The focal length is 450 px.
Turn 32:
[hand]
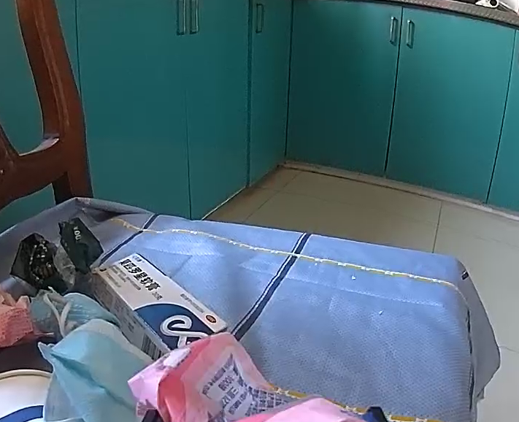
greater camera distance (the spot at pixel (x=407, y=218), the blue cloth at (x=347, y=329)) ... spot at pixel (x=407, y=218)
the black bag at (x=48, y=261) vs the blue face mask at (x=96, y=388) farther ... black bag
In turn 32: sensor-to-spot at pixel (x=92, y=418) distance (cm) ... 17
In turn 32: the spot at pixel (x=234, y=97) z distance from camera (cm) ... 138
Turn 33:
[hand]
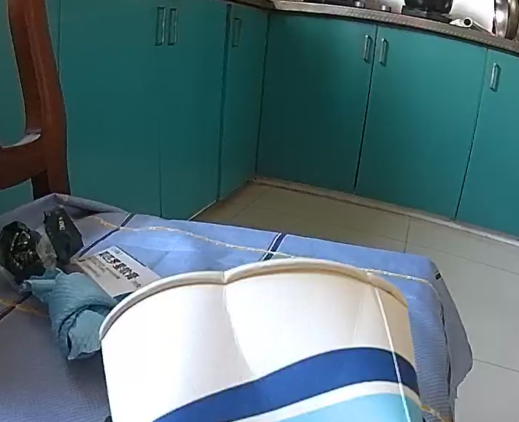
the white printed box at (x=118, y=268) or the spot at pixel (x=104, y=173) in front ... white printed box at (x=118, y=268)
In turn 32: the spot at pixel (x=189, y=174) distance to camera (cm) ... 125
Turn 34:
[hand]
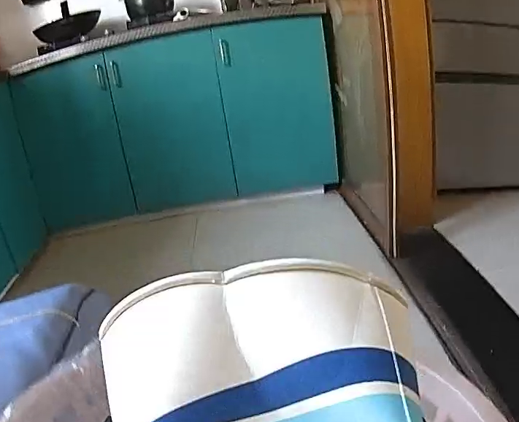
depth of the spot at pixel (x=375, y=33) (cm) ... 117
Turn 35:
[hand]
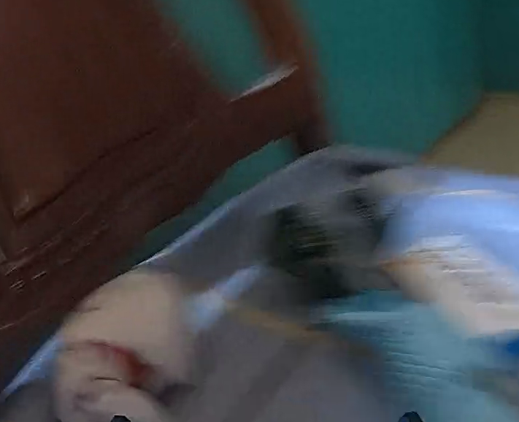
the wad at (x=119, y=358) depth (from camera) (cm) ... 18
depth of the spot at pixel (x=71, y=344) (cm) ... 18
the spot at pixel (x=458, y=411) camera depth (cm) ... 13
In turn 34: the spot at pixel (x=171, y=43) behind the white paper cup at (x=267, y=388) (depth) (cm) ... 152
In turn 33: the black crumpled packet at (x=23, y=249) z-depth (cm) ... 31
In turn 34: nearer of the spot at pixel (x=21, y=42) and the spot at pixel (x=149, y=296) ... spot at pixel (x=149, y=296)
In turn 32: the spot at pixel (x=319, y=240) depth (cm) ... 42
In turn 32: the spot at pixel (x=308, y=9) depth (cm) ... 162
